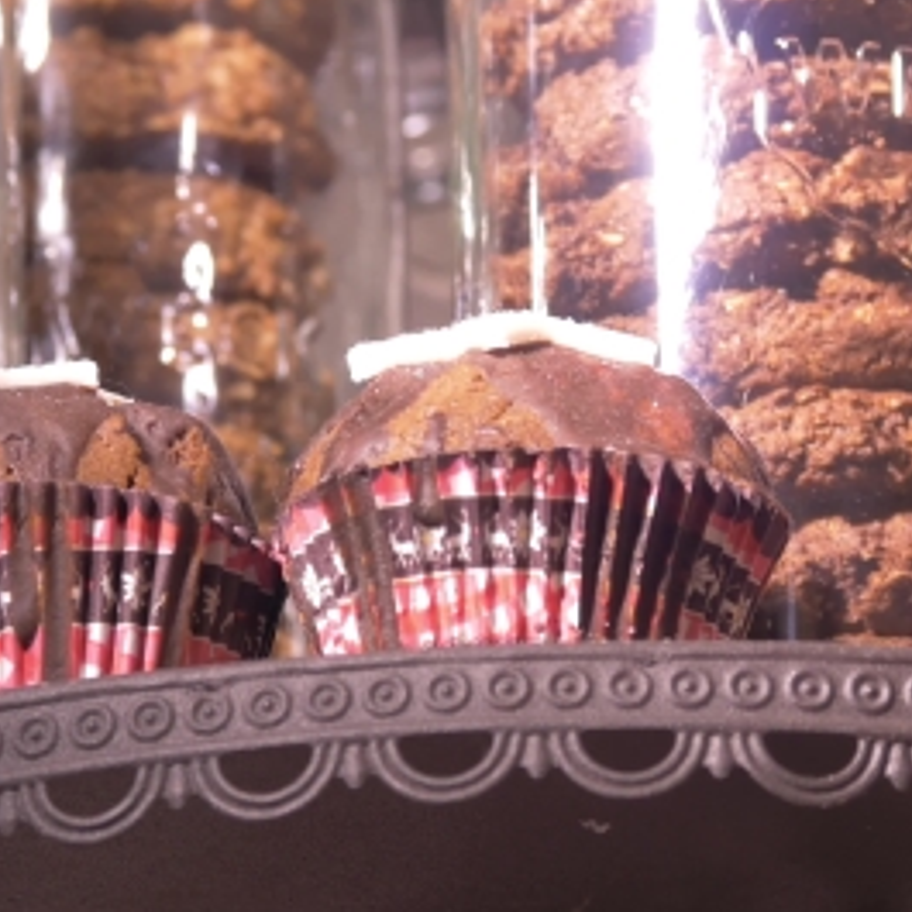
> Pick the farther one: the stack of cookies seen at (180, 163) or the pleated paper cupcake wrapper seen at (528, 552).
The stack of cookies.
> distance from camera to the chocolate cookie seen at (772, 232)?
964 millimeters.
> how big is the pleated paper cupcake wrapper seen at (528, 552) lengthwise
78 millimeters.
